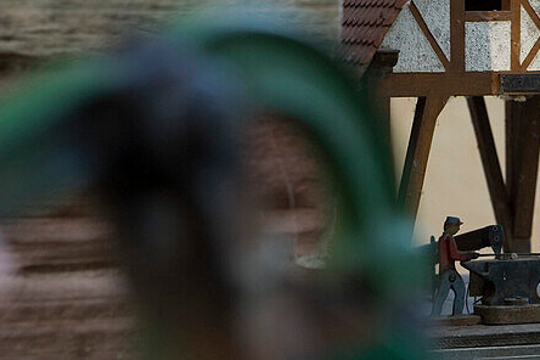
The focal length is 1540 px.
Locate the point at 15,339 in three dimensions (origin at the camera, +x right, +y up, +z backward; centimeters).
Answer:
(-32, -20, -196)

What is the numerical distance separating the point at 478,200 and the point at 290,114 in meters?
7.25

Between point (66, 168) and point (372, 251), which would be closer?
point (66, 168)

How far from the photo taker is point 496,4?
458 cm

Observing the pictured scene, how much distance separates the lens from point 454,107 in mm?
7588

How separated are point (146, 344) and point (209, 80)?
71mm

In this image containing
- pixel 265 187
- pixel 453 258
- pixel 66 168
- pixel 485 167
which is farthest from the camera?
pixel 485 167

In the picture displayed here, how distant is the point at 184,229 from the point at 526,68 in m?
3.65

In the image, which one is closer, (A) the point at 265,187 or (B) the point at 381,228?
(B) the point at 381,228

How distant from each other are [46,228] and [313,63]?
1.51 m

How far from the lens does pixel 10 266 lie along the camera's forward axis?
1.90 m

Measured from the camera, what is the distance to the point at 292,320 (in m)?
0.43

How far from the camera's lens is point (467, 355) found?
3.61 meters

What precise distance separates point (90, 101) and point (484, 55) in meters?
3.62

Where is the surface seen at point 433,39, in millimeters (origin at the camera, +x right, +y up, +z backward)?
(411, 354, -3859)

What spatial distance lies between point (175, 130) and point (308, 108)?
86mm

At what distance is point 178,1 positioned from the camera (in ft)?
6.55

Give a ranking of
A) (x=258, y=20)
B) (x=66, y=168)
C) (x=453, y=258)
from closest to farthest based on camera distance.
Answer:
(x=66, y=168) < (x=258, y=20) < (x=453, y=258)

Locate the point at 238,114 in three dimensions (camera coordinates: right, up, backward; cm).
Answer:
(-1, 2, -40)

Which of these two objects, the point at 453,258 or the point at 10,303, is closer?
the point at 10,303

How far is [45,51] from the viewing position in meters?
1.95

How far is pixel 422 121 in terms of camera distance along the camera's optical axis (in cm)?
386

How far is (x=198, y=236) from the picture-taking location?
0.39 m
